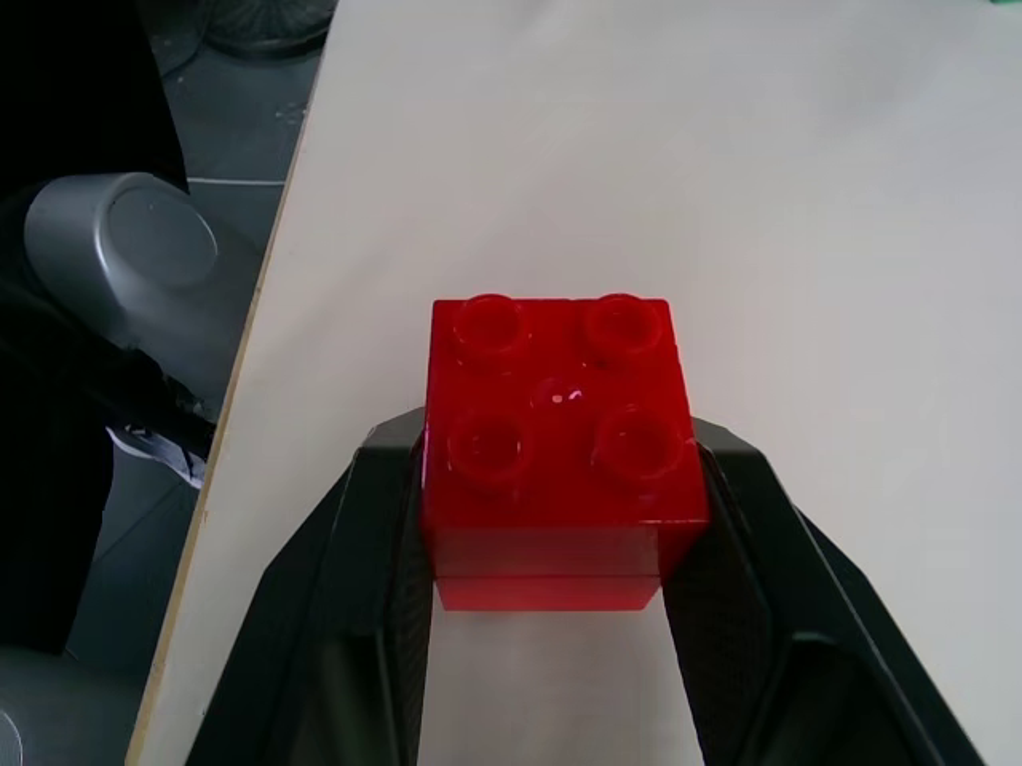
Input: teleop here, will the red cube fit between the pads at 0.02 m open? Answer in JSON.
Output: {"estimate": false}
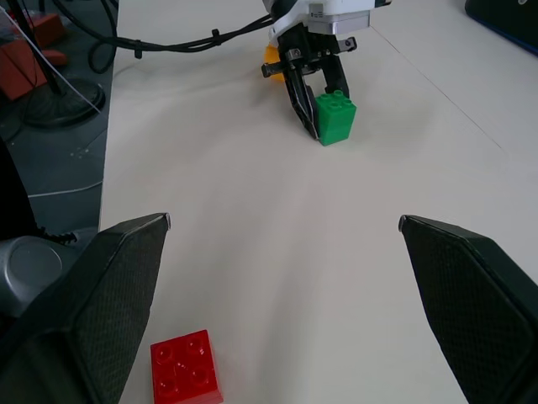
Input: teleop here, will the green cube seen at (x=337, y=109) fit between the pads at 0.017 m open? Answer in JSON.
Output: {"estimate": false}
